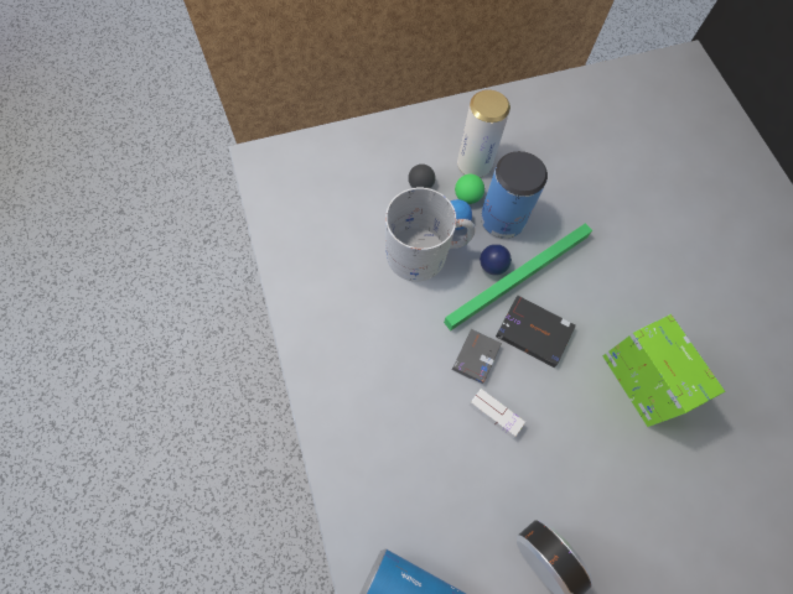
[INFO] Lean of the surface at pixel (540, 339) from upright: 90°
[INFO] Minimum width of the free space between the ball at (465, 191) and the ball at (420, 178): 0.030 meters
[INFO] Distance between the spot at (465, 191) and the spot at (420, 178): 0.066 meters
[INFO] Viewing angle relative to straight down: 22°
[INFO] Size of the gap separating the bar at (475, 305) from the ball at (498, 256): 0.006 meters
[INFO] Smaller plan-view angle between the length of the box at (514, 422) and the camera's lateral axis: 38°
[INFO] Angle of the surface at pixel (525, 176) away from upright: 90°
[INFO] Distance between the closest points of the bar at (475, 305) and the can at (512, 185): 0.045 meters
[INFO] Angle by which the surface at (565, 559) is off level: 2°
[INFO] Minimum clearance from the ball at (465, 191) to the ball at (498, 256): 0.074 meters
